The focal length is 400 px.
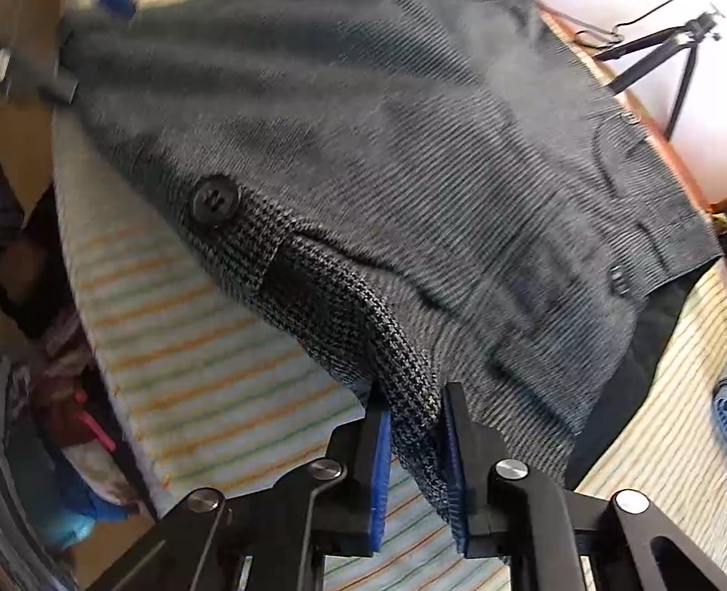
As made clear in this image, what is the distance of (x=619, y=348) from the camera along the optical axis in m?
0.175

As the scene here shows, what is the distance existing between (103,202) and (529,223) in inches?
8.43

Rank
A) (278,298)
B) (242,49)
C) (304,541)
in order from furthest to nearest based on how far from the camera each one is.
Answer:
1. (242,49)
2. (278,298)
3. (304,541)

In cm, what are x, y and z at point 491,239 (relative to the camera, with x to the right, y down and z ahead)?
(6.3, -2.8, 18.9)

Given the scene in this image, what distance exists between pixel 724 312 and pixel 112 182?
51.6cm

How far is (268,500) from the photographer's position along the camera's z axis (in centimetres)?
6.9

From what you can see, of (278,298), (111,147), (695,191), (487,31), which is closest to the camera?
(278,298)

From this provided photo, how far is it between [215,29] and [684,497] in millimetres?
441

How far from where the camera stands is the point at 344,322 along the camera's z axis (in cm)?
11.6

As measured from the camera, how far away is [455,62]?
226 mm

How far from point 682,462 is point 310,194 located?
0.301m

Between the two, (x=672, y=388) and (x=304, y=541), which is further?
(x=672, y=388)

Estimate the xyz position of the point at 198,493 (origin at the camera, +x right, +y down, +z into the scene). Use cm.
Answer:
(-3.5, 4.0, 7.0)

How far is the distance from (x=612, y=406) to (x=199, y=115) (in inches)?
10.13

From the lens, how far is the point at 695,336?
0.839 feet

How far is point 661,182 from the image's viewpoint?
0.928 feet

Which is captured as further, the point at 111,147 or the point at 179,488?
the point at 111,147

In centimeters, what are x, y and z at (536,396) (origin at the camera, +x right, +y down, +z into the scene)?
(7.6, 4.5, 16.2)

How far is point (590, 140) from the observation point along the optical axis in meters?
0.281

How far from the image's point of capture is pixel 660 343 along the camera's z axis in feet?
0.720

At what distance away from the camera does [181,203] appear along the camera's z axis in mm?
132

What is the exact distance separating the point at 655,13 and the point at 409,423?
0.624m

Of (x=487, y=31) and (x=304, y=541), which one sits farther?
(x=487, y=31)
